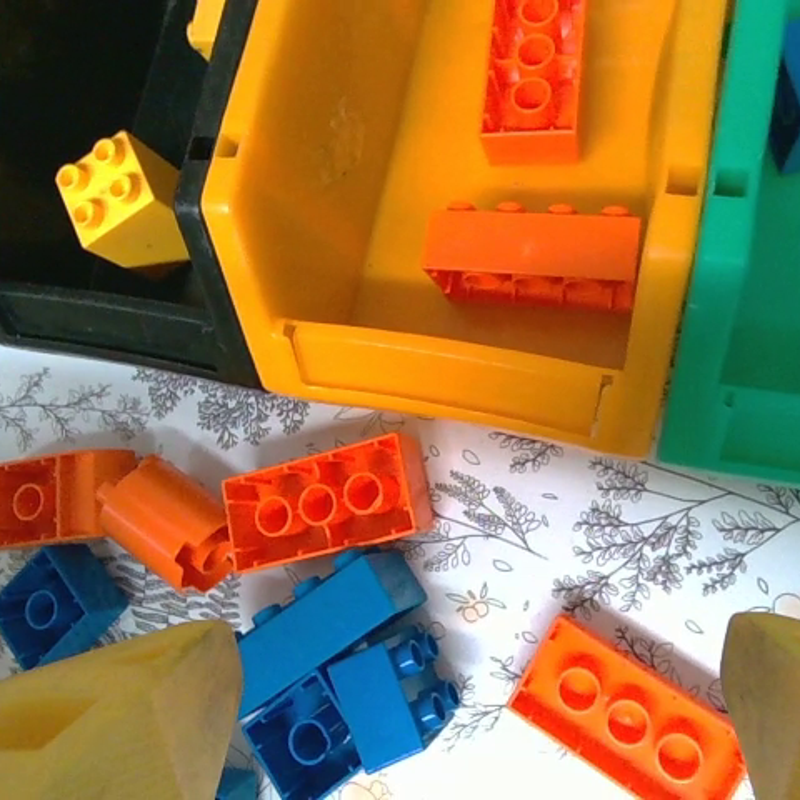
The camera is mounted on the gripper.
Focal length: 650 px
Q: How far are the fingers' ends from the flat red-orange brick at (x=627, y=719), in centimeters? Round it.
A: The separation between the fingertips and the flat red-orange brick at (x=627, y=719) measures 12 centimeters.
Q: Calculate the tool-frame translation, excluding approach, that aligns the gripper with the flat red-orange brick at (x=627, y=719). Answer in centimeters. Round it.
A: To line the gripper up with the flat red-orange brick at (x=627, y=719) in its own frame, it should move 4 centimeters right and 9 centimeters down.
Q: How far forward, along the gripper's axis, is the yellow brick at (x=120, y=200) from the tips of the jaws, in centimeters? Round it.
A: Looking down the gripper's axis, the fingertips are behind the yellow brick at (x=120, y=200) by 16 centimeters.
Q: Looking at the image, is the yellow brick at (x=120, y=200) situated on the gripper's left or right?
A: To center on the yellow brick at (x=120, y=200), the arm must translate left.
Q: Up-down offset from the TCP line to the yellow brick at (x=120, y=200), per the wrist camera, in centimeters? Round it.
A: Viewed through the wrist-mounted camera, the yellow brick at (x=120, y=200) is displaced vertically from the gripper's boresight by 4 centimeters up.
